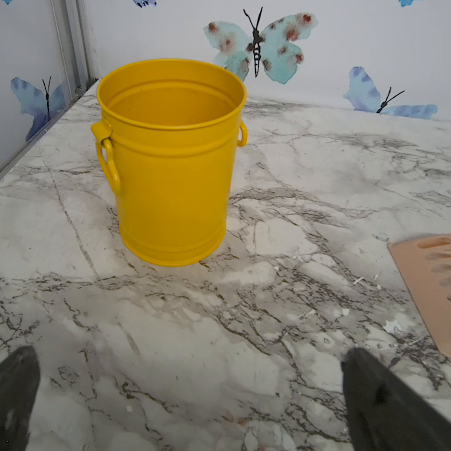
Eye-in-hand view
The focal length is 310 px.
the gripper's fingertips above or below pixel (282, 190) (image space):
below
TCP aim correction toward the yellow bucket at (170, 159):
left by 10 millimetres; up by 17 millimetres
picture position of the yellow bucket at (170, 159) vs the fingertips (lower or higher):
higher
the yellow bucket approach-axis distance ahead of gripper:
105 millimetres
